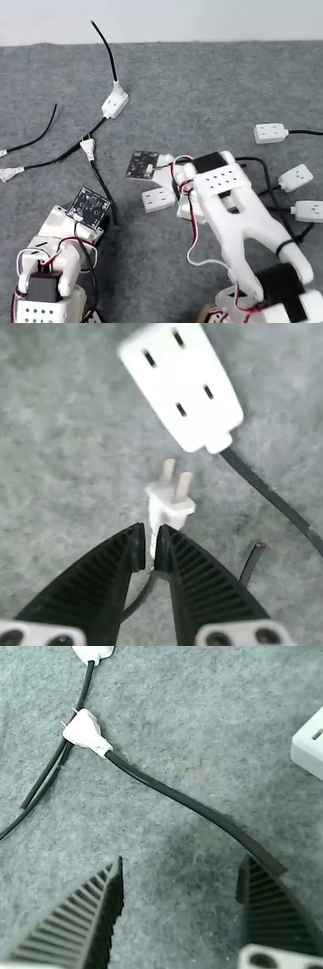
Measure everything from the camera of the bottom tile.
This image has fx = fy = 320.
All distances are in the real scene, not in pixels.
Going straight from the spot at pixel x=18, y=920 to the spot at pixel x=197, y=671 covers 16.8 centimetres.
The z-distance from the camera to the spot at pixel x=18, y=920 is 17.0 centimetres.
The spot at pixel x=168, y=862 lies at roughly 15.4 centimetres from the camera.
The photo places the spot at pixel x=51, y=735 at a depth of 20.9 centimetres.
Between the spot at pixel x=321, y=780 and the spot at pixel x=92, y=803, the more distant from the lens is the spot at pixel x=92, y=803.
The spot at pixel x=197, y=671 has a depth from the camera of 18.7 centimetres.
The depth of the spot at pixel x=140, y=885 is 15.5 centimetres.
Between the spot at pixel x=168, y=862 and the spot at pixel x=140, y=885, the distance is 1.7 centimetres.
